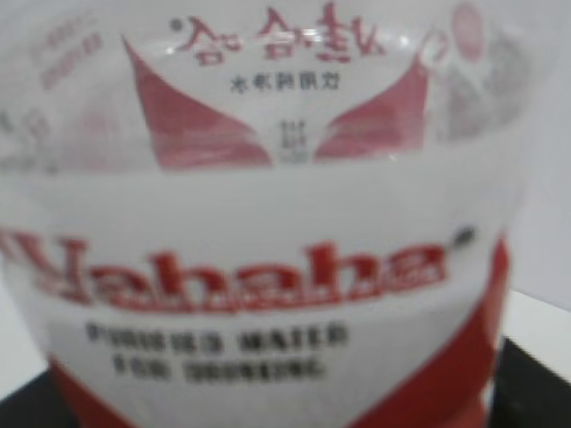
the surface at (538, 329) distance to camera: 0.342 m
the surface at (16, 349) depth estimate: 0.321 m
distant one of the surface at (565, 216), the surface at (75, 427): the surface at (565, 216)
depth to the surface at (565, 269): 0.346 m
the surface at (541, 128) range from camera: 0.322 m
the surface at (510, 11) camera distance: 0.318 m
